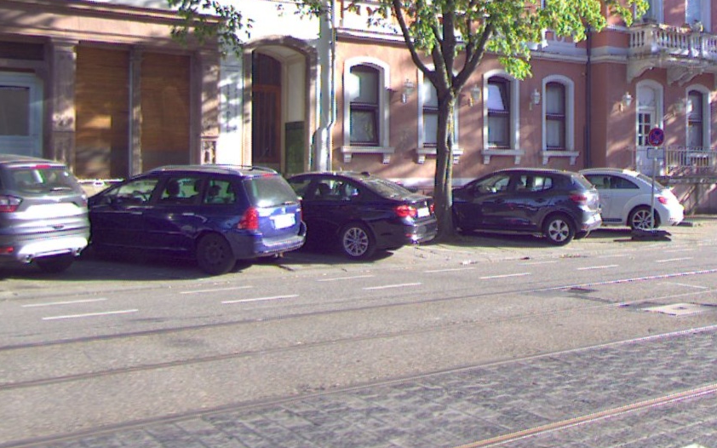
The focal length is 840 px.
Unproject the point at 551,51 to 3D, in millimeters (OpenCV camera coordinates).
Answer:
(5873, -5035, 24854)

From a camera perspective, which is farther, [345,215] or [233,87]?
[233,87]

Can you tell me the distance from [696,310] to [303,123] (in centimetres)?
1387

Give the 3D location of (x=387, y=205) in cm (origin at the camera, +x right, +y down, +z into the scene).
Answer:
(52, -32, 1438)

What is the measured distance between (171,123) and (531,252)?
891cm

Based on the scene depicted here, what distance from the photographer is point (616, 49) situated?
25.2m

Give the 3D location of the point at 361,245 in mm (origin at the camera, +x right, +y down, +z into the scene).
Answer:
(70, 347, 14704)

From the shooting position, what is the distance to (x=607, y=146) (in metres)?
25.4

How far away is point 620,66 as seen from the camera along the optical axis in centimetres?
2545

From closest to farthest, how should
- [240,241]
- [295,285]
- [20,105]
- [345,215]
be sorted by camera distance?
1. [295,285]
2. [240,241]
3. [345,215]
4. [20,105]

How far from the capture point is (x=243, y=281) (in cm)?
1161

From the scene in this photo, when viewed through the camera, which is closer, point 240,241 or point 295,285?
point 295,285

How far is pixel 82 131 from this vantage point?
18.3 m

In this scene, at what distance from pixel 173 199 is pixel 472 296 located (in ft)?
19.1

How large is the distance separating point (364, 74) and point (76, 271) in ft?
36.3

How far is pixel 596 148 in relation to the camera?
83.4ft

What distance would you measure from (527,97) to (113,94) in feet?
39.3

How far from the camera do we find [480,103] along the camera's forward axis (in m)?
23.6

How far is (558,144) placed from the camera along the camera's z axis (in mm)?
25086

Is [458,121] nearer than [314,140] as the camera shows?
No

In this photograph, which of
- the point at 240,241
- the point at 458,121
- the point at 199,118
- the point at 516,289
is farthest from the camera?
the point at 458,121

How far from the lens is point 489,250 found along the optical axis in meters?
15.3

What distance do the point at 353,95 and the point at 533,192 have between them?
627 centimetres
